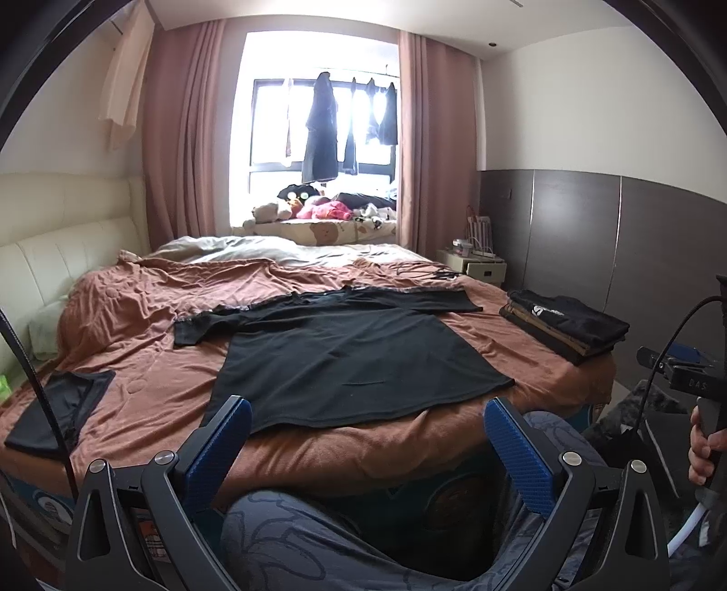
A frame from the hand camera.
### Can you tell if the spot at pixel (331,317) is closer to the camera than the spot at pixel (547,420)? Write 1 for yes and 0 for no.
0

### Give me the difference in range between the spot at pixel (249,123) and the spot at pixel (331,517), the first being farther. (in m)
by 1.803 metres

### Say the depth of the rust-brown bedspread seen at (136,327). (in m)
I'd estimate 0.660 metres.

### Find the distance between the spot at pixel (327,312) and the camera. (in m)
Roughly 0.852 metres.

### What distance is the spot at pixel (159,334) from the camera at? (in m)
Somewhere near 0.644 metres.

